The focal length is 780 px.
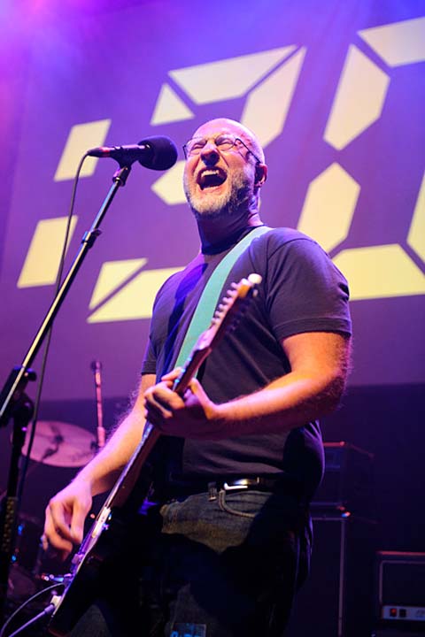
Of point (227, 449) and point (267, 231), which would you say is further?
point (267, 231)

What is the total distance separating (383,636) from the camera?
3.45m

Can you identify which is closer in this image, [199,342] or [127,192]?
[199,342]

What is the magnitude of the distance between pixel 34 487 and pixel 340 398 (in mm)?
4375

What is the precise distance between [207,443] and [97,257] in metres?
3.27

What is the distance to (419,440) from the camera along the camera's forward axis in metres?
4.48

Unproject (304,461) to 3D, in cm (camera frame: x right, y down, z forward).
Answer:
(23, 35, 193)

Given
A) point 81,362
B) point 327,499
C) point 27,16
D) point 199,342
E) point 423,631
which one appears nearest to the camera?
point 199,342

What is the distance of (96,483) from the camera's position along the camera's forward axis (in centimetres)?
221

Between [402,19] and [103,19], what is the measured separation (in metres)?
2.30

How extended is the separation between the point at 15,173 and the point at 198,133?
3.25 metres

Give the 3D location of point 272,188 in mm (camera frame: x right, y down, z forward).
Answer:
(349, -758, 4555)

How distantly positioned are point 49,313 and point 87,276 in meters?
2.83

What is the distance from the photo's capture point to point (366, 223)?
4.20 meters

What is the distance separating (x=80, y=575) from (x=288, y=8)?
4.07 m

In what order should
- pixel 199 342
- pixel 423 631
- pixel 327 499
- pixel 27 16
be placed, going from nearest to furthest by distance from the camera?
pixel 199 342 → pixel 423 631 → pixel 327 499 → pixel 27 16

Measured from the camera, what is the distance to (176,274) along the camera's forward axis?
8.64 ft

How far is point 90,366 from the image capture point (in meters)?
4.71

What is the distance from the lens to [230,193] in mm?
2463

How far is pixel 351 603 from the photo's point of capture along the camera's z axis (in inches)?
158

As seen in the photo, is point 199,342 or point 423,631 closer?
point 199,342

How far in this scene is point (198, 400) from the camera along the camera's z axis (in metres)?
1.58

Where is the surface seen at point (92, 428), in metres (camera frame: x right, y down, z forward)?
(-0.81, 0.75, 5.27)
